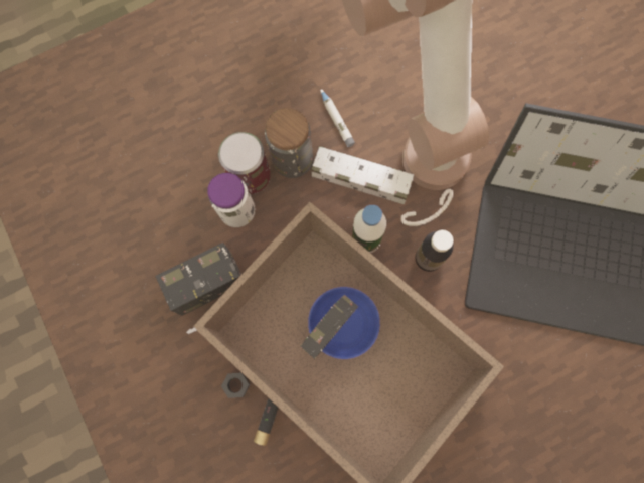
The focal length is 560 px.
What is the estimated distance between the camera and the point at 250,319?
95.8 cm

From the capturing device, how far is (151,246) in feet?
3.264

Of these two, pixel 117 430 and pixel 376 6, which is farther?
pixel 117 430

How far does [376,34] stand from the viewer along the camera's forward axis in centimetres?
108.8

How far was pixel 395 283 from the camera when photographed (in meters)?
0.850

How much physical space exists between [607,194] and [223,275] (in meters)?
0.654

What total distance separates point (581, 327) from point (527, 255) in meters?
0.146

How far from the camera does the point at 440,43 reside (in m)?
0.744

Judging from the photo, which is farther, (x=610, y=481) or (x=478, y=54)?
(x=478, y=54)

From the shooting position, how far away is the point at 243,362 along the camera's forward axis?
2.734ft

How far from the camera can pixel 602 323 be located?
937 millimetres

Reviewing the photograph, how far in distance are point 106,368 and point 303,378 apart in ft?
1.090

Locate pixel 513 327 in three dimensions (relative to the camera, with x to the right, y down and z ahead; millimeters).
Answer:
(323, 145, 950)

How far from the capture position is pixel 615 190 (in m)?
0.935

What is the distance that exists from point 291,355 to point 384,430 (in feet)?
0.635

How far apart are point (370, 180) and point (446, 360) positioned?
33.1 centimetres

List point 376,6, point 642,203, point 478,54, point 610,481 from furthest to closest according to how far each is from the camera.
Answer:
point 478,54 → point 642,203 → point 610,481 → point 376,6

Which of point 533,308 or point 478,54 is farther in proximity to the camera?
point 478,54

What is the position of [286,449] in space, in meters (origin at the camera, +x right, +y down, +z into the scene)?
(-0.058, 0.336, 0.910)

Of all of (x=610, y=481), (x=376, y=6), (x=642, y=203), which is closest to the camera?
(x=376, y=6)

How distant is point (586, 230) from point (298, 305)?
1.685ft

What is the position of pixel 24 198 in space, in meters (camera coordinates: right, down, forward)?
(-0.539, -0.078, 1.020)

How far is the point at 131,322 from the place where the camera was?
963mm
